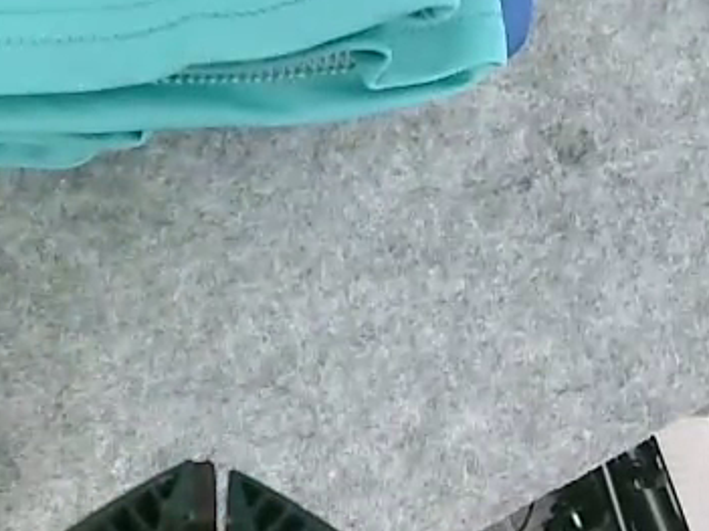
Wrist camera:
Comparing point 647,457 and point 83,305, the more distant object is point 647,457.
Comparing point 124,289 and point 530,420, the more distant object is point 530,420.
From point 558,360 to point 124,289 it is 0.144 m.
Along the camera's viewing axis, point 508,99 is 0.289 m out.
Point 534,213 appears at a camera distance of 0.296 m.
Taking depth into account, point 534,213 and point 530,420 are 0.068 m apart.
The distance from the camera to point 558,360 is 0.305 m.
